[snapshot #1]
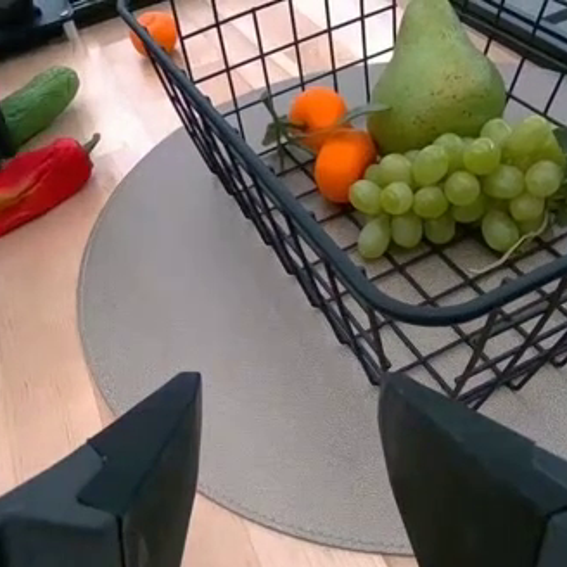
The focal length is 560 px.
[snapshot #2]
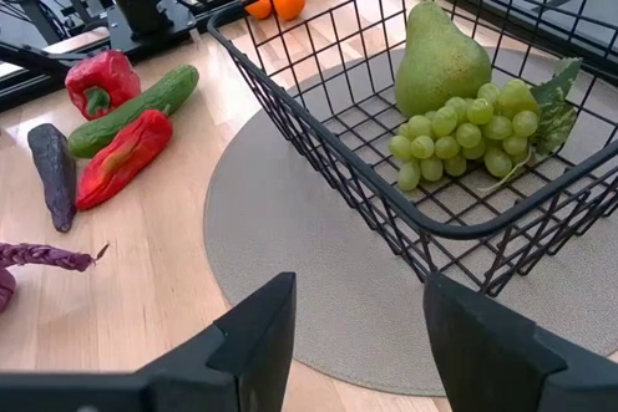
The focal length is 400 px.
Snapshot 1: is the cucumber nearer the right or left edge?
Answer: left
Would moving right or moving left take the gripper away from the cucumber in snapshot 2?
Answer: right
